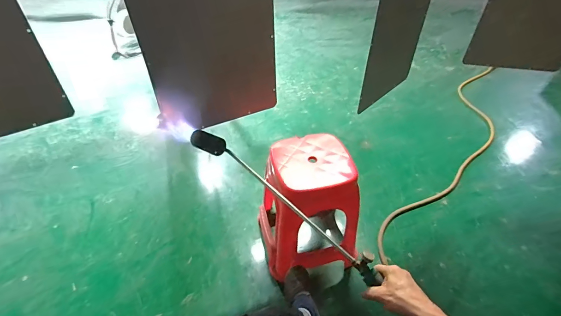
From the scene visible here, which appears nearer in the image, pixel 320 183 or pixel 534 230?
pixel 320 183

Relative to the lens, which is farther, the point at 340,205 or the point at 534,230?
the point at 534,230

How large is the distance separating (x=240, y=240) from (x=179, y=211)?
33.3 centimetres

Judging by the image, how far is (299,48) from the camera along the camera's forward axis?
8.839ft

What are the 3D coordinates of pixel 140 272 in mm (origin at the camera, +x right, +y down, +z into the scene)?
(-547, 448, 1199)

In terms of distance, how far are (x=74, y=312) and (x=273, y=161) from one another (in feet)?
2.98

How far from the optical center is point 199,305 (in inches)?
42.72

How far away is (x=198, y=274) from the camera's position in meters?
1.19

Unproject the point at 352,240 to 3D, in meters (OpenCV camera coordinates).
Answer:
(0.287, 0.327, 1.222)

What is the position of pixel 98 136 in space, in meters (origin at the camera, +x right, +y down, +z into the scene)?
(-1.121, -0.129, 1.885)

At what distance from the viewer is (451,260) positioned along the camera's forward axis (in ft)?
3.95

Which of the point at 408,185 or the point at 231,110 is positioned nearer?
the point at 231,110

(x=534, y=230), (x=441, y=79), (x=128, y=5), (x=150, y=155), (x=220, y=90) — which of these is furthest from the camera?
(x=441, y=79)

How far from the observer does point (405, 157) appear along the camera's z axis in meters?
1.66

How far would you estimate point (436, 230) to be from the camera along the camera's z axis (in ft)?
4.19

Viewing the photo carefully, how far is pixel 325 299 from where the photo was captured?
3.728 ft

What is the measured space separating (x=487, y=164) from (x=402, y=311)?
1373mm

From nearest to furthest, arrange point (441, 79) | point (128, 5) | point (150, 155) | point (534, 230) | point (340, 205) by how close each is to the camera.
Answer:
1. point (128, 5)
2. point (340, 205)
3. point (534, 230)
4. point (150, 155)
5. point (441, 79)

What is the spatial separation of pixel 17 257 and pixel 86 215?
0.29 meters

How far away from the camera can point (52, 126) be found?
6.434 feet

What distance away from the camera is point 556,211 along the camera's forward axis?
4.133 feet

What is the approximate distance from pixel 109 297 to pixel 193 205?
1.568 feet

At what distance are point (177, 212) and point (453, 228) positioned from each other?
3.973 ft
